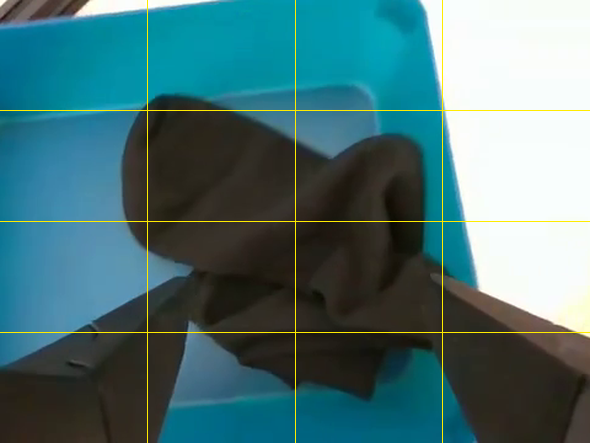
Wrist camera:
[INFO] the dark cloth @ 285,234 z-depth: 18.6 centimeters
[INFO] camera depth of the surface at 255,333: 18.2 centimeters
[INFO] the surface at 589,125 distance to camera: 23.6 centimeters
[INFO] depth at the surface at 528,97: 23.9 centimeters
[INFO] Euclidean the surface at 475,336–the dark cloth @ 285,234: 11.1 centimeters
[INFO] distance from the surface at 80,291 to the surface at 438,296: 19.6 centimeters
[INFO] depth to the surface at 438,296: 9.9 centimeters
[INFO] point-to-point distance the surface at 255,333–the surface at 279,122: 12.2 centimeters
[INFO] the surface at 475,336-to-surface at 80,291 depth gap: 13.2 centimeters
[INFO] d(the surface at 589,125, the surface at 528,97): 3.8 centimeters
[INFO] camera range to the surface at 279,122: 23.4 centimeters
